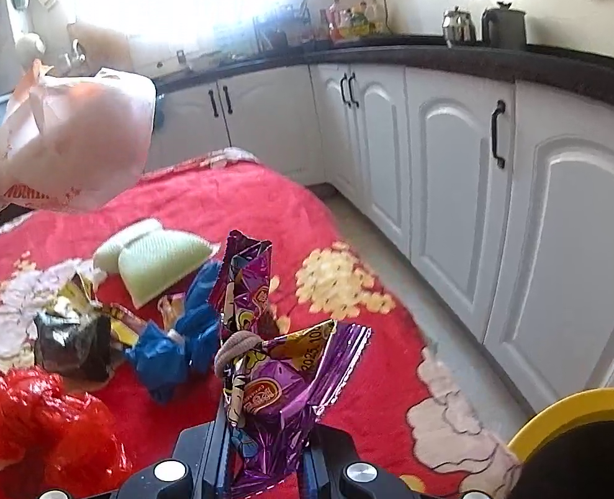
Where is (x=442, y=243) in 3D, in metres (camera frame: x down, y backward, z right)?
(-0.022, -0.953, 0.355)

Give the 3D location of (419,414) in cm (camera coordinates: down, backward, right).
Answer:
(8.5, -18.1, 6.2)

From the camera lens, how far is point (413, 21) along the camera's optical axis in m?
1.57

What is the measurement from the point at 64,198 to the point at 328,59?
138.7 cm

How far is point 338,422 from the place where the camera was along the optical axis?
18.4cm

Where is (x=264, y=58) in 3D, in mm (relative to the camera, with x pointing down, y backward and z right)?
(-921, -1652, -176)

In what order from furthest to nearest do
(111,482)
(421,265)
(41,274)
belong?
1. (421,265)
2. (41,274)
3. (111,482)

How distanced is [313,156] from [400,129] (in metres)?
0.81

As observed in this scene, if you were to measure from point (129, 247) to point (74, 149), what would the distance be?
0.643 ft

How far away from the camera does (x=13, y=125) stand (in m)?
0.14

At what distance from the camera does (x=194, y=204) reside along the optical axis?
1.596 ft

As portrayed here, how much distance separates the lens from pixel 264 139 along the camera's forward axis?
1692 mm

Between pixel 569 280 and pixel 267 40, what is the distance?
6.445 ft

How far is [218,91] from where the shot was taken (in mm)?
1548

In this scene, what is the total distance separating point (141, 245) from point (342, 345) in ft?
0.91

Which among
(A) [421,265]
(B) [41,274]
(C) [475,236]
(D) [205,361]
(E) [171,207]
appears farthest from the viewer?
(A) [421,265]

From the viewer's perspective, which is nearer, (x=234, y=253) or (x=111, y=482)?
(x=234, y=253)

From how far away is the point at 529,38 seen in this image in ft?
3.15

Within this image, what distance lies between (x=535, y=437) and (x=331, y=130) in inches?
60.40

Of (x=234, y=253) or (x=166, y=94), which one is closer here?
(x=234, y=253)

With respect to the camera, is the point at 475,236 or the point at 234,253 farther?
the point at 475,236

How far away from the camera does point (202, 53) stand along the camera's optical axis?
6.264 ft

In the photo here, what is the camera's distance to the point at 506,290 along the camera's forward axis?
27.81 inches
